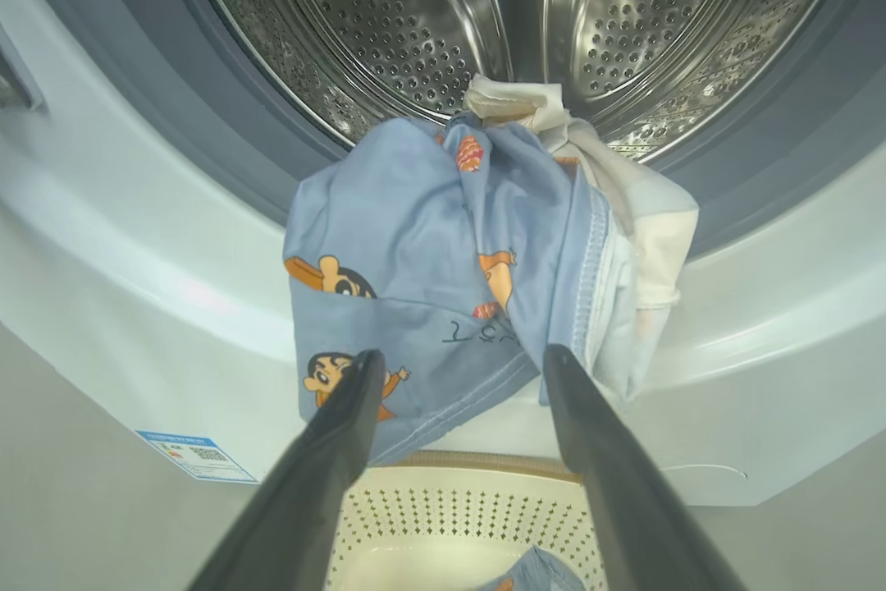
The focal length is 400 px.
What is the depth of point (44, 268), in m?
0.19
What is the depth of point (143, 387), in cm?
27.0
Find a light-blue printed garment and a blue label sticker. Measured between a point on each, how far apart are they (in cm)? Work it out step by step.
Light-blue printed garment: at (447, 228), depth ≈ 16.4 cm
Blue label sticker: at (196, 454), depth ≈ 35.1 cm
Gap in the image plane ≈ 29.4 cm
Depth gap = 35.1 − 16.4 = 18.7 cm
Total distance = √(gap in the image plane² + depth gap²) = √(29.4² + 18.7²) = 34.8 cm
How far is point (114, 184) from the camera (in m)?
0.18
